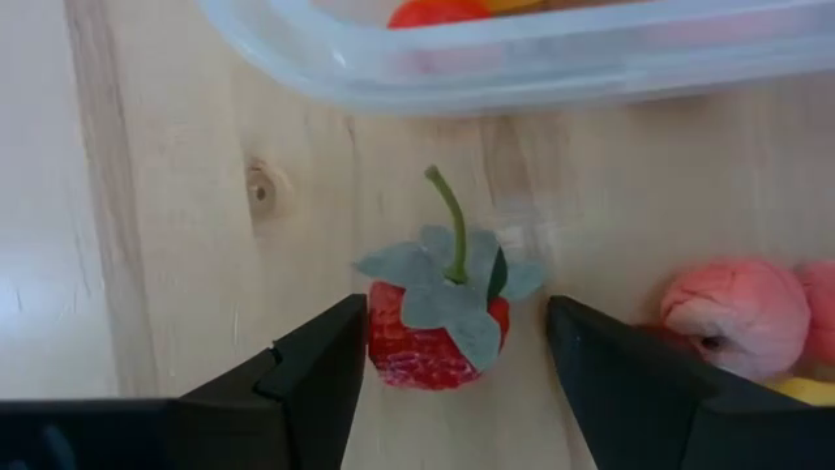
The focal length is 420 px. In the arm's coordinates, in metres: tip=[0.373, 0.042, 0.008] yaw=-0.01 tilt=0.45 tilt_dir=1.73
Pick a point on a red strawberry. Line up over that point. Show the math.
Red strawberry: at (437, 332)
Spot straight below the gripper: (460, 314)
Gap right in the image ~ -0.005 m
Gap up in the image ~ -0.002 m
Image right, in the arm's axes = (cos(yaw), sin(yaw)) = (cos(-0.01), sin(-0.01)) = (1.000, -0.010)
Image up, in the arm's axes = (-sin(yaw), cos(yaw)) = (0.010, 1.000)
Move = gap right * image right + gap up * image up = -0.005 * (1.000, -0.010) + (-0.002) * (0.010, 1.000) = (-0.005, -0.002) m
Goal = tip + move = (0.373, 0.042) + (-0.005, -0.002) = (0.368, 0.040) m
Length of the move = sqrt((-0.005)**2 + (-0.002)**2) = 0.005 m
Lined up before moving (within 0.02 m)? 0.005 < 0.02, so yes
